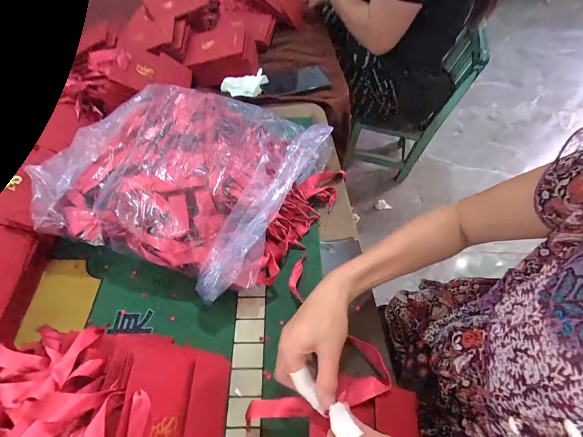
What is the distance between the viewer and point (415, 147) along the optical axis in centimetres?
99.5

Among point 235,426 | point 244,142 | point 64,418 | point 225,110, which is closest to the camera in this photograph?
point 64,418

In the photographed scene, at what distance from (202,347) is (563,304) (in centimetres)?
37.9

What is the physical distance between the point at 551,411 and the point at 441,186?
1.056 metres

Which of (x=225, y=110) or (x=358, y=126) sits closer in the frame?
(x=225, y=110)

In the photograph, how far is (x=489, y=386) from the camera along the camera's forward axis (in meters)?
0.294

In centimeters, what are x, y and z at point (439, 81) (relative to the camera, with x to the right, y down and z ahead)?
(43.2, -39.9, 87.8)

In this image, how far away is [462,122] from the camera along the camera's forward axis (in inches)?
54.92

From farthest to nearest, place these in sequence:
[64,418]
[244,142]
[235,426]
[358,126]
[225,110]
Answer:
[358,126] > [225,110] > [244,142] > [235,426] > [64,418]

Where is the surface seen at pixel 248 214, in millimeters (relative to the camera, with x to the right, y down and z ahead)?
(-59, -5, 406)

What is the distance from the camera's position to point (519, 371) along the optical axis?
0.262m

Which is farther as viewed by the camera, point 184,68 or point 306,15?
point 306,15

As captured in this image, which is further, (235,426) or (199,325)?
(199,325)

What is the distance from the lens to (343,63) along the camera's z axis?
2.655 ft

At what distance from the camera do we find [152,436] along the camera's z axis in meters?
0.279

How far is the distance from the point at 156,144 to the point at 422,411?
52.6 centimetres

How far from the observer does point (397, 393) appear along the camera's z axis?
37.1 centimetres

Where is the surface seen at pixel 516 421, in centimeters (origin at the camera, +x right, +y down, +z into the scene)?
(19.4, 17.5, 25.9)

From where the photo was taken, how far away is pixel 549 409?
23.2cm

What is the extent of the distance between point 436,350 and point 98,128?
542 millimetres

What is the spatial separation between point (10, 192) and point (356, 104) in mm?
817

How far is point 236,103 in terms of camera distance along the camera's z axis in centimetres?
55.6

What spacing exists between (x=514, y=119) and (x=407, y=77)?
939mm
